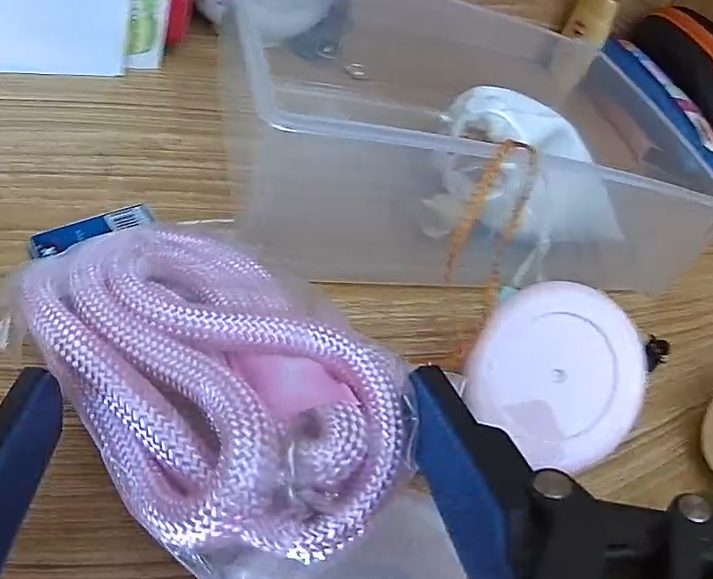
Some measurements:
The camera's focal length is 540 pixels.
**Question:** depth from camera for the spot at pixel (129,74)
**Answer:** 0.253 m.

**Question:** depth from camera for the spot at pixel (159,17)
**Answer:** 0.241 m.

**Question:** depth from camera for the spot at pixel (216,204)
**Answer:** 0.214 m.

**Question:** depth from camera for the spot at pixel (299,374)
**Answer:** 0.121 m.

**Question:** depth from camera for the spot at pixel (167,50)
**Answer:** 0.279 m.

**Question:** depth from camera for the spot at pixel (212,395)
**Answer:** 0.109 m.

